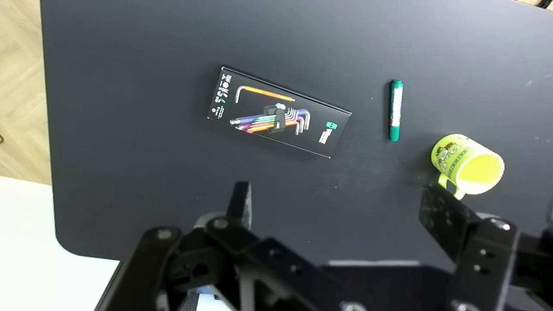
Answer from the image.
(1) Am I right that the spot at pixel (6,101) is closer to the camera than the spot at pixel (511,87), or not?
[1] No [2] Yes
Solution: [1]
(2) distance camera the spot at pixel (46,268)
[1] 2841 millimetres [2] 1997 millimetres [3] 4041 millimetres [4] 1404 millimetres
Solution: [4]
(3) distance camera the spot at pixel (27,100)
[1] 1603 millimetres [2] 847 millimetres
Solution: [1]
(4) does the spot at pixel (512,67) exceed 1000 millimetres in distance from the camera
[1] No [2] Yes
Solution: [1]
(5) Quick one: depth of the spot at pixel (486,41)?
[1] 1180 millimetres [2] 1696 millimetres [3] 571 millimetres [4] 821 millimetres
Solution: [3]
